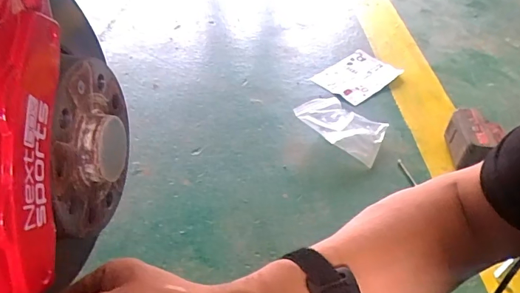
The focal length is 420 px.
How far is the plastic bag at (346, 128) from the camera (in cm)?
84.1
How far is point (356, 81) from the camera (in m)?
0.992
